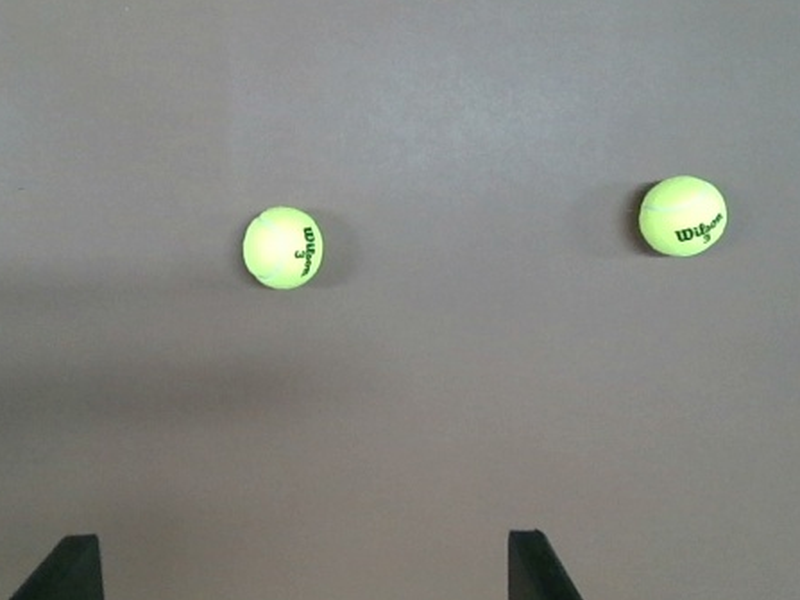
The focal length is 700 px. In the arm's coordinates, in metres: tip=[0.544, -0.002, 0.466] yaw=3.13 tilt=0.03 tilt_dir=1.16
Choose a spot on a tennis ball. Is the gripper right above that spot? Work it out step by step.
Tennis ball: at (281, 240)
Spot straight below the gripper: (340, 285)
Error right in the image ≈ -0.046 m
Error up in the image ≈ 0.044 m
Image right, in the arm's axes = (cos(yaw), sin(yaw)) = (cos(3.13), sin(3.13)) = (-1.000, 0.012)
Image up, in the arm's axes = (-sin(yaw), cos(yaw)) = (-0.012, -1.000)
Move = error right × image right + error up × image up = -0.046 × (-1.000, 0.012) + 0.044 × (-0.012, -1.000) = (0.045, -0.045) m
Target = tip + move = (0.544, -0.002) + (0.045, -0.045) = (0.589, -0.047) m
Distance to move = √(0.045² + (-0.045)²) = 0.064 m
Lined up (within 0.02 m)? 0.064 ≥ 0.02, so no
